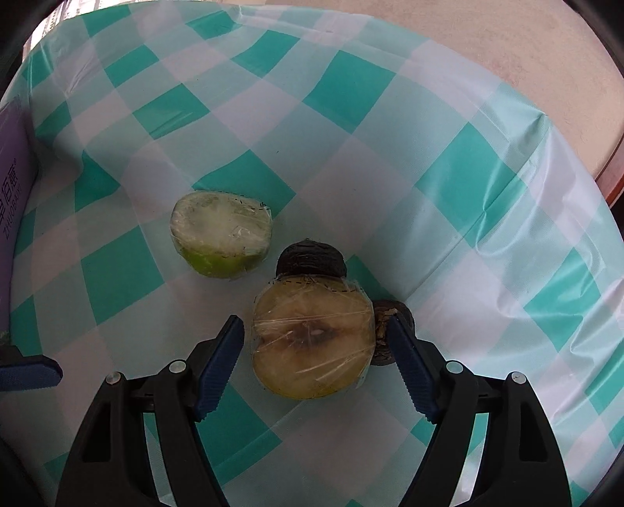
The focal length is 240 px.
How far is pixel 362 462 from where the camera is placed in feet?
0.322

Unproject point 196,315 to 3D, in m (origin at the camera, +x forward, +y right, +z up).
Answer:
(0.124, -0.068, -0.033)

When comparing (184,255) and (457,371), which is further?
(184,255)

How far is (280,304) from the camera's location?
11.3cm

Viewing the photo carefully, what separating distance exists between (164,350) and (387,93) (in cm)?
20.8

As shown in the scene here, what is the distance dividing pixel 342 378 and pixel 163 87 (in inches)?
10.87

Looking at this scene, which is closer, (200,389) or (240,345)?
(200,389)

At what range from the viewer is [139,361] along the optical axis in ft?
0.318

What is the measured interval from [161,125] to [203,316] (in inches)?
6.26

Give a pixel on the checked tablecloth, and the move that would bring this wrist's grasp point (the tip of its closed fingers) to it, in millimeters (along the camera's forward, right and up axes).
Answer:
(390, 163), offset (8, 47, 96)

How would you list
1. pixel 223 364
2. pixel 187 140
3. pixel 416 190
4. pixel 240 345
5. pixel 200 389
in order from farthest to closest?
1. pixel 187 140
2. pixel 416 190
3. pixel 240 345
4. pixel 223 364
5. pixel 200 389

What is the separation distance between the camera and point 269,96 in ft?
0.553

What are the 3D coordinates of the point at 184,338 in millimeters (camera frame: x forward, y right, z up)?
(114, -72, -44)

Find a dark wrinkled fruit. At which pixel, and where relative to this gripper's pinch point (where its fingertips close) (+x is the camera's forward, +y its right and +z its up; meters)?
(311,258), offset (-0.003, -0.003, 0.036)

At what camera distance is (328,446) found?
0.332ft

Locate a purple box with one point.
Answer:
(9,187)

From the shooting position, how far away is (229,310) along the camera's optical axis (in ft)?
0.434

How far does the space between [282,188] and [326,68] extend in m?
0.108

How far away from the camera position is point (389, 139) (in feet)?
0.441

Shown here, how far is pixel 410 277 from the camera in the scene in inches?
5.60
